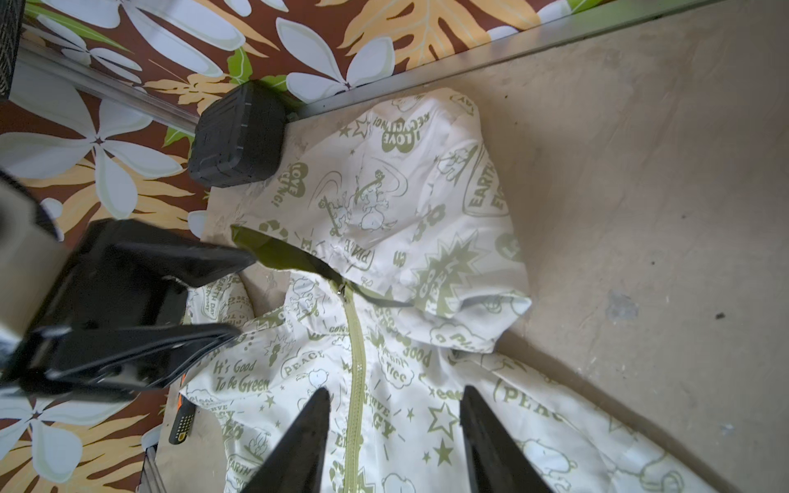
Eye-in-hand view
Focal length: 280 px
To be level with the cloth located at (382, 220), the gripper must still advance 18.4 centimeters.
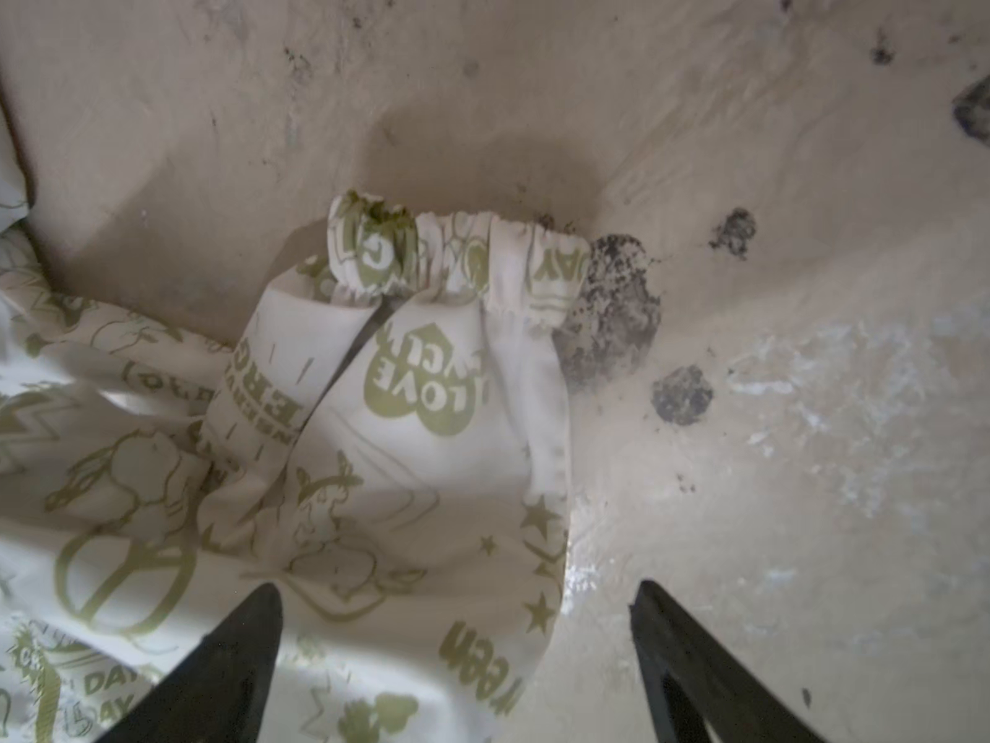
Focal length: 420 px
To be level with the cloth located at (107, 470), the gripper must still advance 3.7 centimeters.
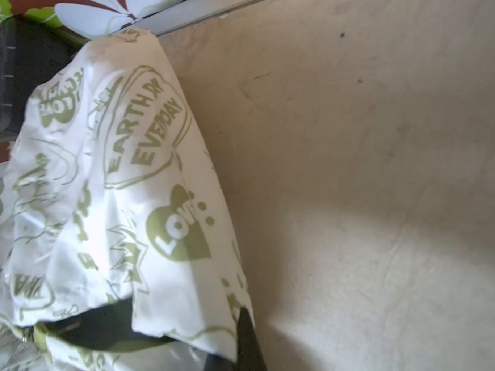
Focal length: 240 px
To be level with the cloth located at (102, 223), the gripper must still advance 3.2 centimeters.
